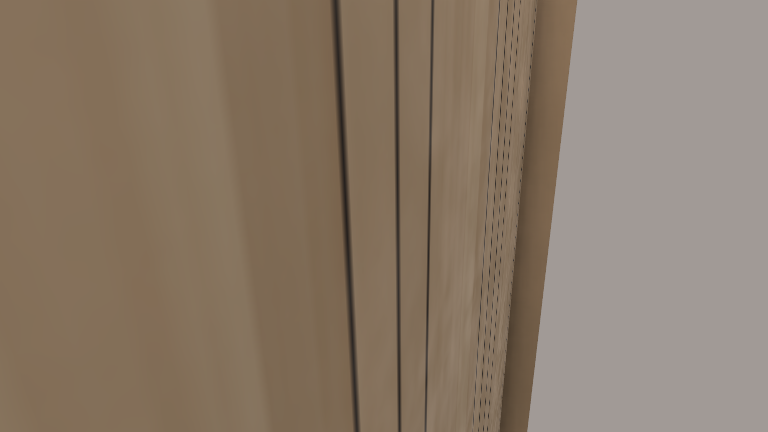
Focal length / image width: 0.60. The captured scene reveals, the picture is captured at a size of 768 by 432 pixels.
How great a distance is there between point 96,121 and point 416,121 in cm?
14.1

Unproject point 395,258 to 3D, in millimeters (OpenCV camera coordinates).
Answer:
(5, 17, 185)

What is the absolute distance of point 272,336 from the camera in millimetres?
107

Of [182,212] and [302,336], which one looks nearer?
[182,212]

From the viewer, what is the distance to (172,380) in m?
0.08

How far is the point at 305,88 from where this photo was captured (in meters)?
0.11

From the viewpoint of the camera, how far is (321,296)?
5.05 inches

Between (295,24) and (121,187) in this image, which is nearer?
(121,187)

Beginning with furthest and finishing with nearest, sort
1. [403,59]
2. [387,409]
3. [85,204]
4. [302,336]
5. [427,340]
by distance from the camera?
[427,340]
[387,409]
[403,59]
[302,336]
[85,204]

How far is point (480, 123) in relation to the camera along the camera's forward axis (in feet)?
1.08

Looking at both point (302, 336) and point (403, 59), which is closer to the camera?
point (302, 336)

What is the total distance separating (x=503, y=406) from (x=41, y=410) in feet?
3.01

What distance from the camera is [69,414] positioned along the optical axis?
0.06 meters

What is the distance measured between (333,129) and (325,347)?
0.06 m

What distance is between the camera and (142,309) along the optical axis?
0.236 ft

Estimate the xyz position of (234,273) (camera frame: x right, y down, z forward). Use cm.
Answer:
(-3.0, 1.1, 9.2)

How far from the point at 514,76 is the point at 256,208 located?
17.46 inches

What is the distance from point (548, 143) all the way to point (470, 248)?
40.3cm

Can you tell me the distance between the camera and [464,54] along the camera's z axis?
0.26 metres

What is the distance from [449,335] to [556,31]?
50.1 centimetres

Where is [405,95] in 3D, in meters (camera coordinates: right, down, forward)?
(0.008, -0.045, 0.174)

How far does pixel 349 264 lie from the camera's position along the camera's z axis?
0.14 m

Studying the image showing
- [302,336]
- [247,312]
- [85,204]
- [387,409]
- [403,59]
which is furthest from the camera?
[387,409]
